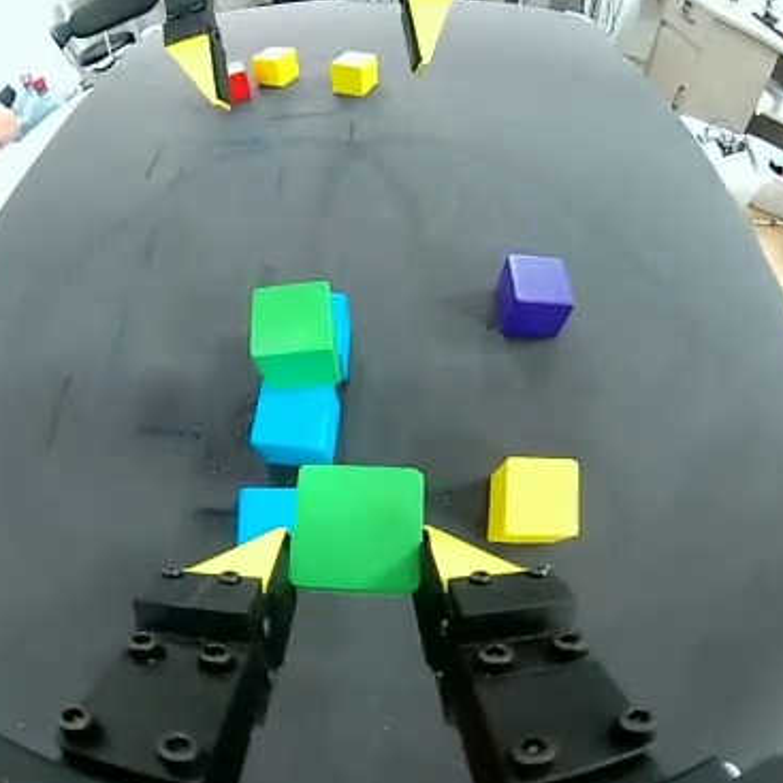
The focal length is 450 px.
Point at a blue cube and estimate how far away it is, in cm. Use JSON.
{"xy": [297, 419], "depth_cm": 17.8}
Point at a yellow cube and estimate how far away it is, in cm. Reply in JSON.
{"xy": [534, 491], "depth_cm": 15.8}
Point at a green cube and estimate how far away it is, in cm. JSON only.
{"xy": [359, 519], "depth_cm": 10.5}
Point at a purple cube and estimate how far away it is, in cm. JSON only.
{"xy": [534, 299], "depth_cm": 19.7}
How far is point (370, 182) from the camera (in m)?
0.28
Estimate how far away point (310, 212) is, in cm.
27.5
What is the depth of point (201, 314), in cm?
24.3
